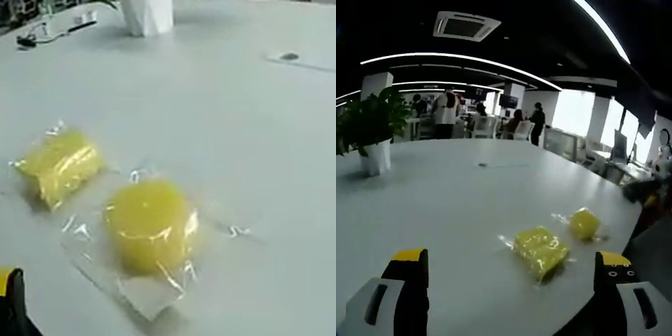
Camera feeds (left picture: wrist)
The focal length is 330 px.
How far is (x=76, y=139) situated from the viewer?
38.8 cm

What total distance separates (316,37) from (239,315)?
657 mm

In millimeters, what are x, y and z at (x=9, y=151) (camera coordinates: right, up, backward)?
(-255, 19, -478)

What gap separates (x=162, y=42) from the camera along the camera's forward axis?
782 mm

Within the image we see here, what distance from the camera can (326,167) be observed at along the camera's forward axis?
32.0 centimetres

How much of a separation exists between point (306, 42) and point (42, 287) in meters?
0.675

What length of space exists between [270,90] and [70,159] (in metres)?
0.319

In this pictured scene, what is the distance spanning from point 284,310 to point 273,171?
0.162 metres

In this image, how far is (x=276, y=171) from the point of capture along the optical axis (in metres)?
0.334

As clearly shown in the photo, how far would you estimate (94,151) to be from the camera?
0.382 m

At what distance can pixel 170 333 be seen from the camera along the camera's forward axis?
219 mm

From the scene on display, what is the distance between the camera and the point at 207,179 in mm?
348

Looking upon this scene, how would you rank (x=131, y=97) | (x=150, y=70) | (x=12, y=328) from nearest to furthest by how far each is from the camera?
(x=12, y=328), (x=131, y=97), (x=150, y=70)

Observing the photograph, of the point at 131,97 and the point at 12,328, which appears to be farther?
the point at 131,97

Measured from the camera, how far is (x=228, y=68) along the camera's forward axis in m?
0.578

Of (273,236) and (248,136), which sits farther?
(248,136)

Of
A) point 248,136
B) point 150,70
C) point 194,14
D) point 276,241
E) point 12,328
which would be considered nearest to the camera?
point 12,328

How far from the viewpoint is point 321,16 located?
0.804 metres

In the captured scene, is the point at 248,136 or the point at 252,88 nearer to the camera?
the point at 248,136

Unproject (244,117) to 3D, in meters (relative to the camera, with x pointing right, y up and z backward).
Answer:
(0.103, 0.068, -0.429)

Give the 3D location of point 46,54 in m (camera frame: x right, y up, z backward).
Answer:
(-0.389, 0.339, -0.925)

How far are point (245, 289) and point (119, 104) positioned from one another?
38.7 cm

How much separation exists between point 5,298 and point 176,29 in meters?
0.895
